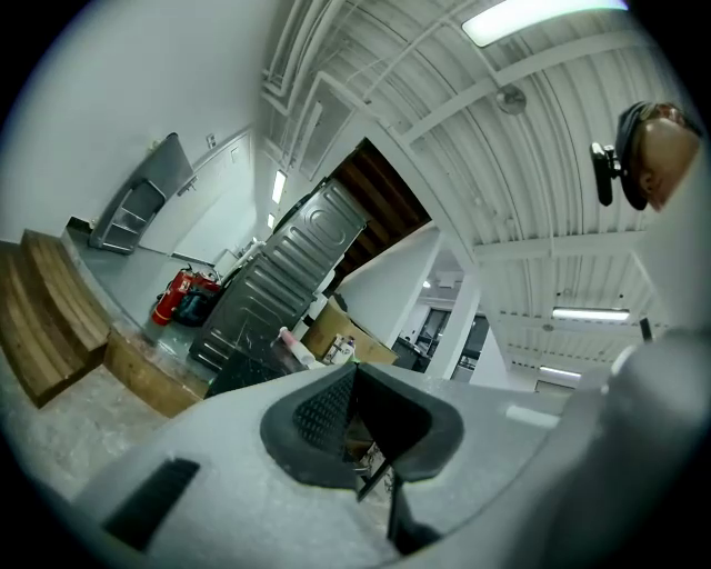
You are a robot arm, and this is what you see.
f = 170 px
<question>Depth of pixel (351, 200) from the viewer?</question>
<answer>134 cm</answer>
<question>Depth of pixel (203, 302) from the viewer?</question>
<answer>116 cm</answer>
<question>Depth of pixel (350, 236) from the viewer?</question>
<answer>134 cm</answer>
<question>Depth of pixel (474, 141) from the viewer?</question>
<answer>106 cm</answer>
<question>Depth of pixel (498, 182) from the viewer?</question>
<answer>123 cm</answer>
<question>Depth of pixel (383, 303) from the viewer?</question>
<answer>189 cm</answer>
